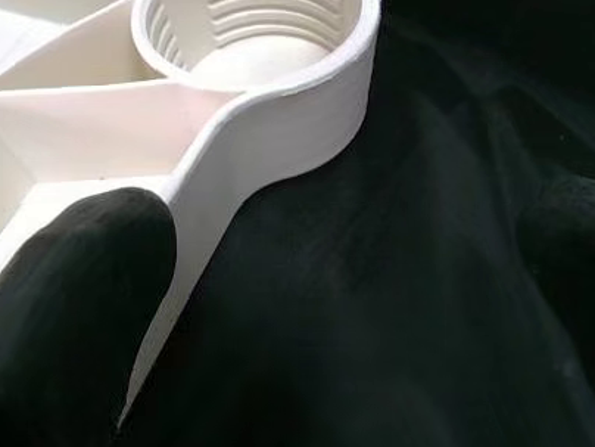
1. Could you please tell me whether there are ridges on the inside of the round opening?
Yes, there are.
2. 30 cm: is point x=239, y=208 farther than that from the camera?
no
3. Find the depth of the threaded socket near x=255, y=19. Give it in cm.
17.6 cm
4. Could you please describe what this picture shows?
A white plastic-looking part with a round, ridged opening and angled walls is seen up close against dark fabric-like material, with a dark rounded gripper finger in front of it at the lower left.
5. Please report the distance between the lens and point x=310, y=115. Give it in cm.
14.0 cm
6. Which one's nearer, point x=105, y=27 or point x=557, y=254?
point x=557, y=254
